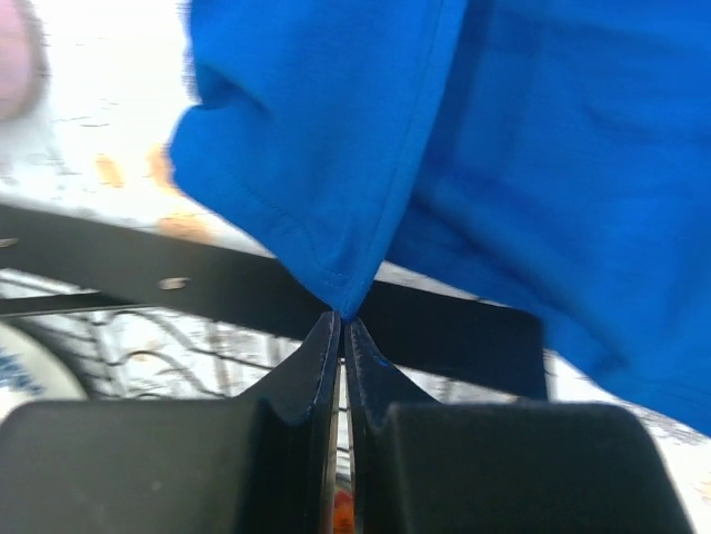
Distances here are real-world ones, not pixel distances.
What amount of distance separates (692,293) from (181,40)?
0.781 ft

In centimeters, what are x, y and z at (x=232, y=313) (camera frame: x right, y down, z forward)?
(-4.4, 1.6, 16.8)

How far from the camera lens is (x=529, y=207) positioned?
0.579 ft

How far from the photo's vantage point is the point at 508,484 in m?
0.030

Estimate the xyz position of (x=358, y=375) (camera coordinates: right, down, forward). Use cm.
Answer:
(0.2, 2.2, 9.0)

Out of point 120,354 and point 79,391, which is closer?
point 120,354

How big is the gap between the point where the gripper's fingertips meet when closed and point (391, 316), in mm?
28

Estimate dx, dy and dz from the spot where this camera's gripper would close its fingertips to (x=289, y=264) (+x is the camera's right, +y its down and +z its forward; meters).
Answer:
(-0.022, -0.021, 0.032)

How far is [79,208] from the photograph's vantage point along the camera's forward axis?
0.254 meters

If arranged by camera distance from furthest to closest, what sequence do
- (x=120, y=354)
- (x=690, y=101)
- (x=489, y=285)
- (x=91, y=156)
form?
(x=120, y=354)
(x=91, y=156)
(x=489, y=285)
(x=690, y=101)

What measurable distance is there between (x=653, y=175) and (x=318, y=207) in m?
0.128

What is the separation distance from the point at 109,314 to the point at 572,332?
0.840ft

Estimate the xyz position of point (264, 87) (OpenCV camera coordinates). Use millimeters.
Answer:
(-31, -70, 165)

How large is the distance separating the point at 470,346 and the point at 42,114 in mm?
247

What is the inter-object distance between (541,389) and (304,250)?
0.101 meters

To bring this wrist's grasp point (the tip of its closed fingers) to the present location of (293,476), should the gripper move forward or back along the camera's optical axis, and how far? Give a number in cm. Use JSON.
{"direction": "back", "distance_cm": 10.2}

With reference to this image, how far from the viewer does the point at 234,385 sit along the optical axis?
0.263 metres

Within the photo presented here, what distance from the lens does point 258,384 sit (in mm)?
86

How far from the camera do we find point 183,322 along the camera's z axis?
0.261m

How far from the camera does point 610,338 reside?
7.21 inches

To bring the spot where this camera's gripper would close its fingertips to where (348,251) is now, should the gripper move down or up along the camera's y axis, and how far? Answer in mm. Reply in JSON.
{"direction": "up", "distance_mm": 25}

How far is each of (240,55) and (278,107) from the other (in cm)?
2.6

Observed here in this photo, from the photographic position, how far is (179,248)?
0.685 ft

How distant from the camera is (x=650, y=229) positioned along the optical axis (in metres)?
0.169

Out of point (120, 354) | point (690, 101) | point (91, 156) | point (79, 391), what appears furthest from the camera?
point (79, 391)

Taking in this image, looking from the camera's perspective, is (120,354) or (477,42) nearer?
(477,42)
